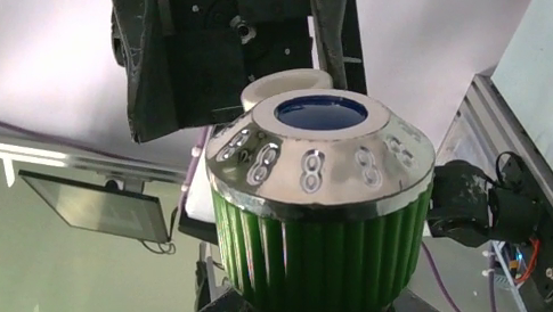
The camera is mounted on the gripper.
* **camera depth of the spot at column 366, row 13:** 75.6 centimeters
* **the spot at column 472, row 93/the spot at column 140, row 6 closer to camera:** The spot at column 140, row 6
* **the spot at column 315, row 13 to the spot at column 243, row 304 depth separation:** 13.0 centimeters
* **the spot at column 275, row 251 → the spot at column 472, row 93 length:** 81.2 centimeters
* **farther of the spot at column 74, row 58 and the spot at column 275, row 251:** The spot at column 74, row 58
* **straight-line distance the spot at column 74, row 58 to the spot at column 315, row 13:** 68.0 centimeters
